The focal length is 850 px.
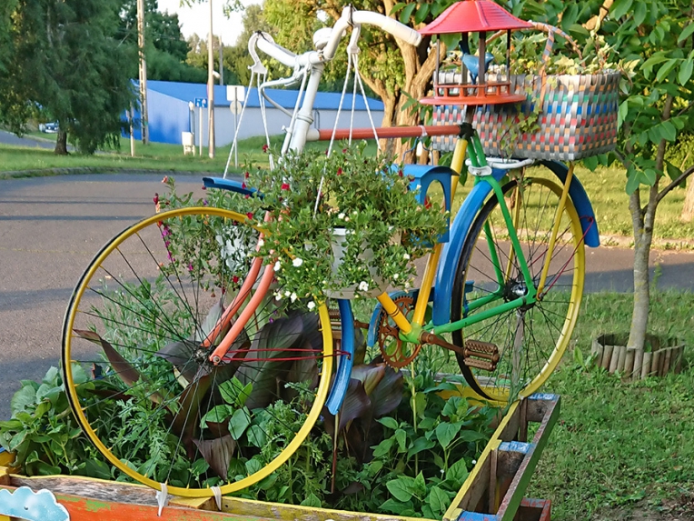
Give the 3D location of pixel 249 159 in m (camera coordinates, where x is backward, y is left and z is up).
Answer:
(-2.44, 0.28, 0.29)

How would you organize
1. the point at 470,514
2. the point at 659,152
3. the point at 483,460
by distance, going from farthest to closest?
the point at 659,152 → the point at 483,460 → the point at 470,514

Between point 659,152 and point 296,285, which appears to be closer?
point 296,285

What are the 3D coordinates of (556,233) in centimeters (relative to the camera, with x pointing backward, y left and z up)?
(-330, -82, 11)

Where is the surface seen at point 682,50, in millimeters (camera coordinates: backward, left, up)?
(-3990, -1600, 1001)

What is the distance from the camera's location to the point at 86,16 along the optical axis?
22.0 m

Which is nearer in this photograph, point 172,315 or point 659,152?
point 172,315

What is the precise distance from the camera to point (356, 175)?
7.20ft

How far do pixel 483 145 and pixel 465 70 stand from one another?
26cm

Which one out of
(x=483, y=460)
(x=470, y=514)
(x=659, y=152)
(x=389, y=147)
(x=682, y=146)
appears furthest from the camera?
(x=682, y=146)

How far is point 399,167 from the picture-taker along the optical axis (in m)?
2.33

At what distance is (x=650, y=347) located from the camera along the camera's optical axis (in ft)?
16.8

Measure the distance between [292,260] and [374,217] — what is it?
9.5 inches

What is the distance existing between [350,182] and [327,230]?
0.47 ft

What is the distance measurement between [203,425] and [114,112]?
70.0 ft

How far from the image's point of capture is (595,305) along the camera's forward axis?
262 inches

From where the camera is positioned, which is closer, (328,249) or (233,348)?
(328,249)

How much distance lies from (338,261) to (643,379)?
11.0ft

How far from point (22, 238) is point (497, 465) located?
842cm

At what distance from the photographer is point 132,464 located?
8.62 feet

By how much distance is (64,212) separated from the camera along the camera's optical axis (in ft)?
39.0

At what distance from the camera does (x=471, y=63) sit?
2.80 metres

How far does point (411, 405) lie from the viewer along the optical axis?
2.93 metres
